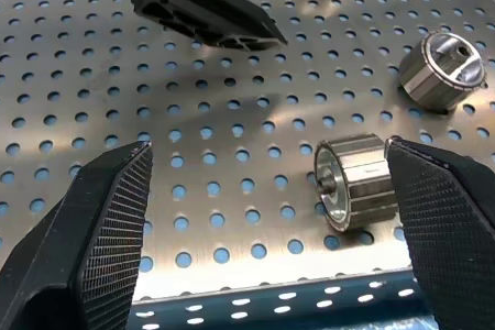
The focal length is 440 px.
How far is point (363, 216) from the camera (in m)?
0.161
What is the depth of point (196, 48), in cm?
24.7
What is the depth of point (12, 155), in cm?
20.2
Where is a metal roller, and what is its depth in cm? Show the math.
Position in the image: (353, 180)
Edges: (344, 137), (363, 226)
Apparent size = sqrt((363 - 344)**2 + (226 - 137)**2) = 91 px
Physical size ~ 3.4 cm
Distance = focal length * physical size / apparent size = 440 * 3.4 / 91 = 16.4 cm
